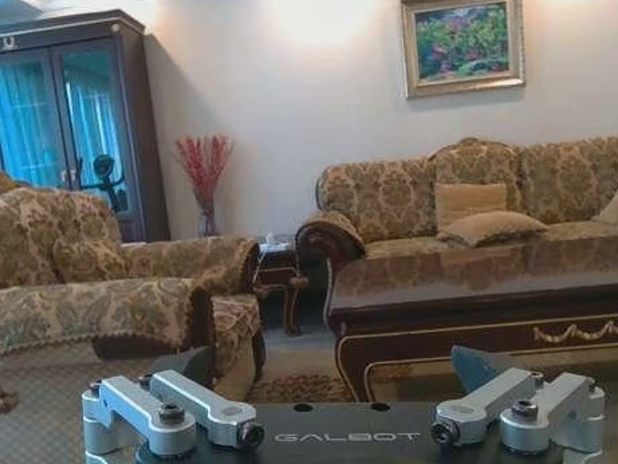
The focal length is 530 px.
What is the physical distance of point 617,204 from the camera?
304.5 cm

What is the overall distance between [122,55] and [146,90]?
1.208ft

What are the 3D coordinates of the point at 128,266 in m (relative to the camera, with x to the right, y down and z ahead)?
(-0.821, 0.155, 2.381)

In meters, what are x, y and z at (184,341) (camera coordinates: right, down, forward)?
(-0.335, 0.294, 1.413)

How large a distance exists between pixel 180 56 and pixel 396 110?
5.157 ft

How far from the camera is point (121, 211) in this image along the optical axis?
139.84 inches

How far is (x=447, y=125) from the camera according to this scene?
11.970 feet

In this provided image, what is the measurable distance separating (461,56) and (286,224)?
1.662 metres

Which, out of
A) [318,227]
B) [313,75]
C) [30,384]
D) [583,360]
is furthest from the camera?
[313,75]

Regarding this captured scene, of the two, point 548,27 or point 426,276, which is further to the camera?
point 548,27

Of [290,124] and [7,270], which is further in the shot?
[290,124]

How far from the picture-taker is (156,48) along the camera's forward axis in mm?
3751

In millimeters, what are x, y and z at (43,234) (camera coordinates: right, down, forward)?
(-951, 7, 1871)

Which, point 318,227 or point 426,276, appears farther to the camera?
point 318,227

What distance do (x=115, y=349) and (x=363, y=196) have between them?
226.1 centimetres

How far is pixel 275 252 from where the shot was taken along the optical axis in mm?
2992

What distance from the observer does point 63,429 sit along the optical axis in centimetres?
159.7

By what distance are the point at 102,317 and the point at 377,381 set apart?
1.293m

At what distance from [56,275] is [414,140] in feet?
8.408

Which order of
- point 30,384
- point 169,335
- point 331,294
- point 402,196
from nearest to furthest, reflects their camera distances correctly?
point 169,335 < point 30,384 < point 331,294 < point 402,196

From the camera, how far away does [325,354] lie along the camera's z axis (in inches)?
101.66

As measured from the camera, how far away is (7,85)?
3.498m

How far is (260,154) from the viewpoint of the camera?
376.6 centimetres
